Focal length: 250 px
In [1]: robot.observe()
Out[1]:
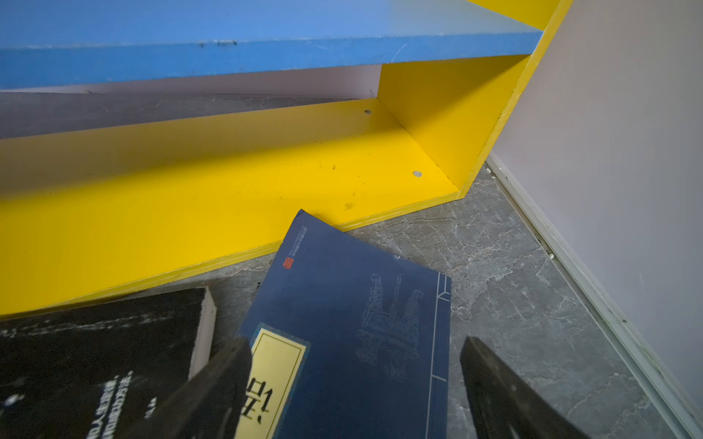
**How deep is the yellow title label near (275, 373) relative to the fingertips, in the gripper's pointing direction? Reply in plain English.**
That'd be 2.1 centimetres.

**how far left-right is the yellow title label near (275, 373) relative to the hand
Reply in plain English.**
Looks like 4.2 centimetres to the left.

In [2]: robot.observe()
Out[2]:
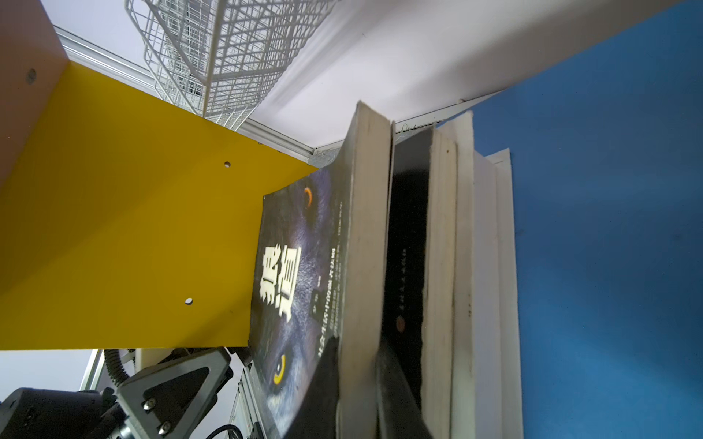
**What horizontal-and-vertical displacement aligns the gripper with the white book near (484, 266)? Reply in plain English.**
The offset is 6.6 centimetres to the right and 0.9 centimetres up.

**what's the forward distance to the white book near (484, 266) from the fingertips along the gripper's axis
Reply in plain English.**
3.7 centimetres forward.

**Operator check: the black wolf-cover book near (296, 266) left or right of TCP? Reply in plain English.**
Easy: left.

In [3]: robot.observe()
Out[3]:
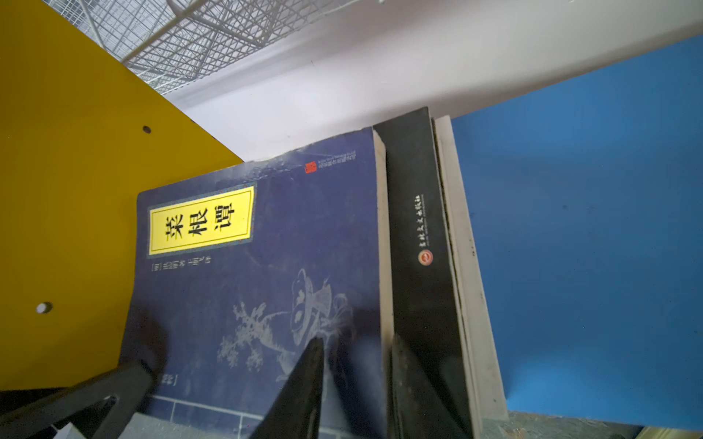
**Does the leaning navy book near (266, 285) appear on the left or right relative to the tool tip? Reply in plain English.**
Left, I think.

